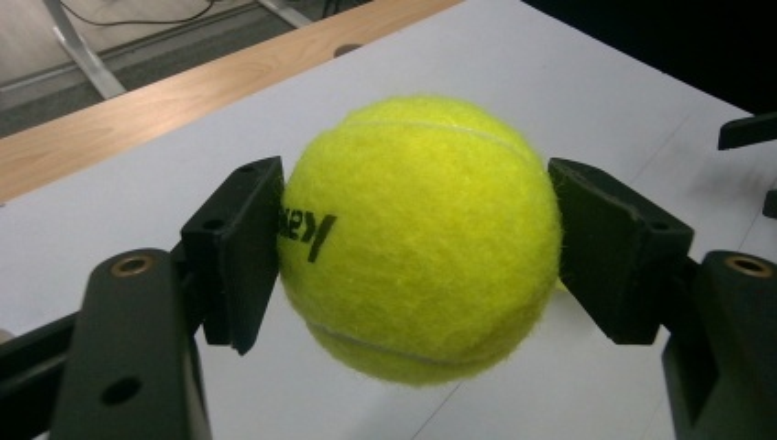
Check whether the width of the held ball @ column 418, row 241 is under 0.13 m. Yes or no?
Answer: Yes.
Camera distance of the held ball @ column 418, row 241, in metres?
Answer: The camera is 0.079 m from the held ball @ column 418, row 241.
